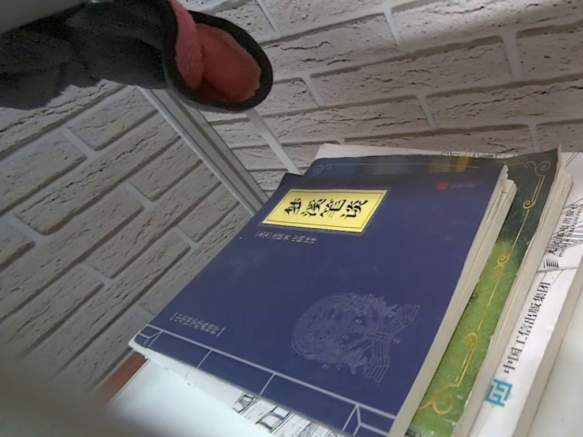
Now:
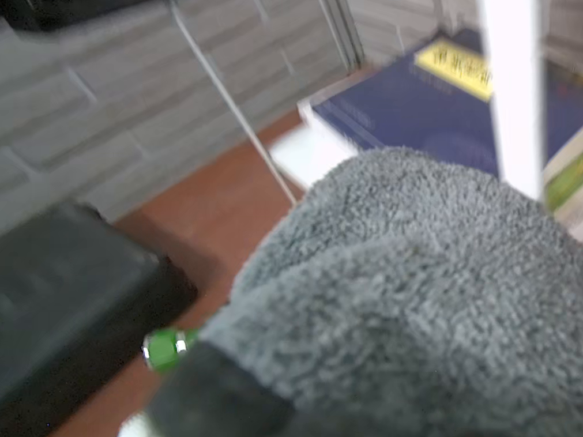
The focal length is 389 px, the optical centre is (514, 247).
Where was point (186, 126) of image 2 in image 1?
[76, 351]
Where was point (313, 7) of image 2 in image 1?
[201, 175]
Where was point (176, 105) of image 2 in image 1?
[59, 333]
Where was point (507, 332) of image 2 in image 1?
moved
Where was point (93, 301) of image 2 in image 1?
out of view
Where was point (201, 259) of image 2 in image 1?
out of view
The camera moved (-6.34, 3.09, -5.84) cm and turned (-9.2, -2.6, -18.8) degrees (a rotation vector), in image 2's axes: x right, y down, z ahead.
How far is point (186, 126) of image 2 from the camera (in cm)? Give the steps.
In image 1: (76, 351)
Lens distortion: small, but non-square pixels can throw off triangulation
Estimated depth ≈ 67.0 cm
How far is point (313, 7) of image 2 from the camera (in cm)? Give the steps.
In image 1: (201, 175)
Lens distortion: small, but non-square pixels can throw off triangulation
Estimated depth ≈ 73.3 cm
